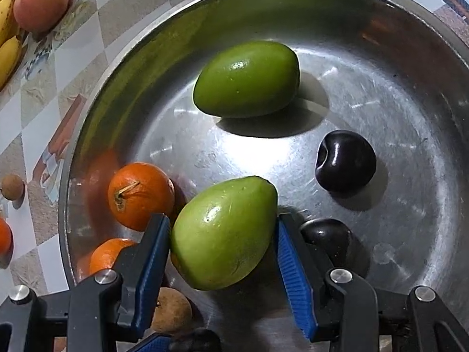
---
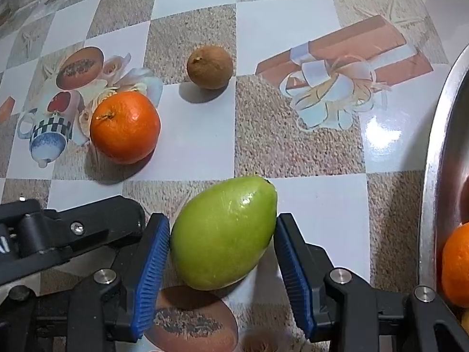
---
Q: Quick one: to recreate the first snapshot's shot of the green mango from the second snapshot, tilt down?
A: yes
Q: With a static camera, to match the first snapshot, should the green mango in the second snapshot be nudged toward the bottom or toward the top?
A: toward the top
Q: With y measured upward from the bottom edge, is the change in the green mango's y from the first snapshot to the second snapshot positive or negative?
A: negative
